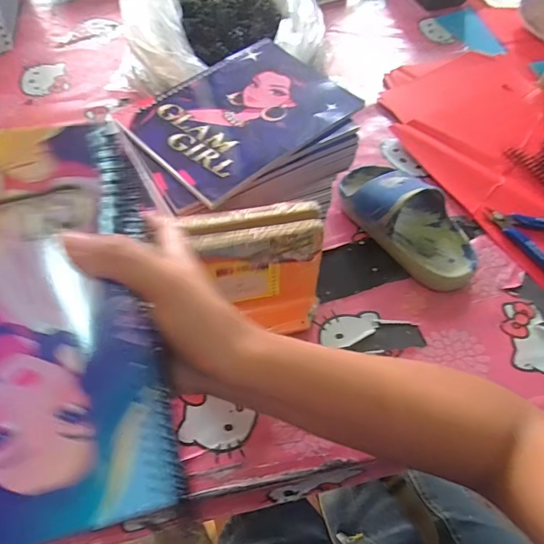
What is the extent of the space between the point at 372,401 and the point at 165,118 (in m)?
0.32

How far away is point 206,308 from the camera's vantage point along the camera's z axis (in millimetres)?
222

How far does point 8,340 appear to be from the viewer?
0.19 metres

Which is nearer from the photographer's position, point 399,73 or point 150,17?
point 150,17

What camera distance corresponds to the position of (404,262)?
1.460ft

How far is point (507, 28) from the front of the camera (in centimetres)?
73.3

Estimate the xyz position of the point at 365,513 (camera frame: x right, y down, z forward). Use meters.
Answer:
(0.105, 0.272, 0.465)

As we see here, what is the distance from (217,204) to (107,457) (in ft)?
0.72

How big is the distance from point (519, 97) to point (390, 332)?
0.44 m

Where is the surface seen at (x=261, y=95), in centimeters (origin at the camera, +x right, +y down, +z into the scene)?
(-1.1, -17.6, 43.0)

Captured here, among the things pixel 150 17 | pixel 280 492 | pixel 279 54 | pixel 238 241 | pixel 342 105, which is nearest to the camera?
pixel 238 241

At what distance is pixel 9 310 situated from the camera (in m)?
0.20

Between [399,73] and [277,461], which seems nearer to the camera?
[277,461]

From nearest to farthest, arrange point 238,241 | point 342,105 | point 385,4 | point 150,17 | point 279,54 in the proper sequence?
point 238,241 < point 342,105 < point 279,54 < point 150,17 < point 385,4

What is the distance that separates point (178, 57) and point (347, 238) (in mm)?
312

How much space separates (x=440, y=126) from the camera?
584mm

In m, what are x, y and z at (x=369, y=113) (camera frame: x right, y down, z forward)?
(0.135, -0.221, 0.604)

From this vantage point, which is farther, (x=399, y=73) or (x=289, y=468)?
(x=399, y=73)

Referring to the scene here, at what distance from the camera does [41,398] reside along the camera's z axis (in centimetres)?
19.3

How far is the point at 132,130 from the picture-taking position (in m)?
0.40

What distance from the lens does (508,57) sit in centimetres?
68.4

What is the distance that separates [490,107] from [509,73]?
97 mm

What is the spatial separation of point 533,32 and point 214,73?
59.4 cm
